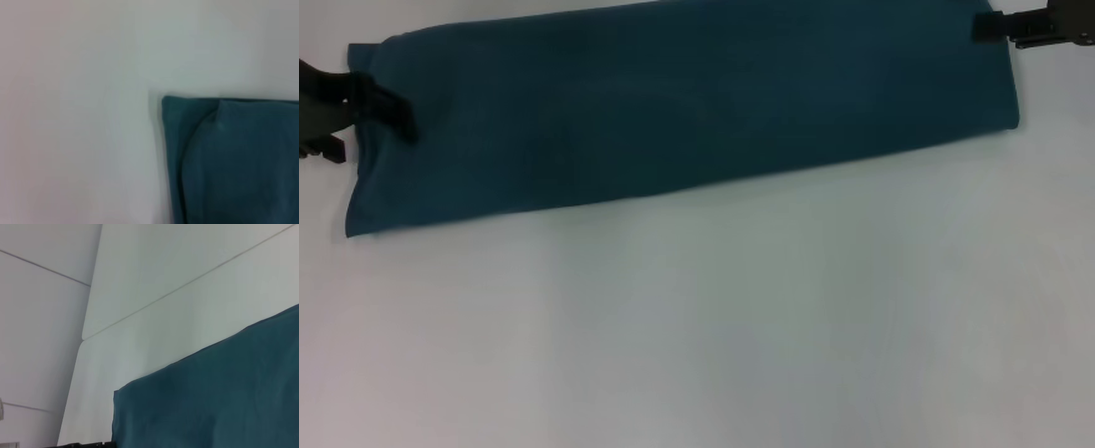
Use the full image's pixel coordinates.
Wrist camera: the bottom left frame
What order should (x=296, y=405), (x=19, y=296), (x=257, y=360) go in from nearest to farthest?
(x=296, y=405)
(x=257, y=360)
(x=19, y=296)

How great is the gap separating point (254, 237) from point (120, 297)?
0.41 m

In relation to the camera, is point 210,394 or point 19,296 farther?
point 19,296

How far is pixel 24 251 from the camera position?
976mm

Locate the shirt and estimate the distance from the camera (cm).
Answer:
(229, 405), 40.7 cm

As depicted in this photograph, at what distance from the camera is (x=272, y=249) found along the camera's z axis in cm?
42.1

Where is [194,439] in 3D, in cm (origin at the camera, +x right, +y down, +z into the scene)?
(5.8, 13.4, 44.0)

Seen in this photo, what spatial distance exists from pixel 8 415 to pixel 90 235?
600 millimetres

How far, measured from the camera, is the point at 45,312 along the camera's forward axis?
983 mm

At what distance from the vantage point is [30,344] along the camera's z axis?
0.95 metres

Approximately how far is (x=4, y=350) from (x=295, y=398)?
788 millimetres

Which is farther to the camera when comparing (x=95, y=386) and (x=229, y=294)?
(x=95, y=386)

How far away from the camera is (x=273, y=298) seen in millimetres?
396

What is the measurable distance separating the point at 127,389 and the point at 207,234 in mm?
313

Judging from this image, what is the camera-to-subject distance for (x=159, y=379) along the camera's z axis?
55.0cm

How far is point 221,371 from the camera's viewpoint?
43.5cm

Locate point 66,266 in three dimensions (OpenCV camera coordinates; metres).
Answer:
(-0.256, -0.214, 1.038)

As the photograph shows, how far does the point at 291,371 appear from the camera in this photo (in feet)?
1.14
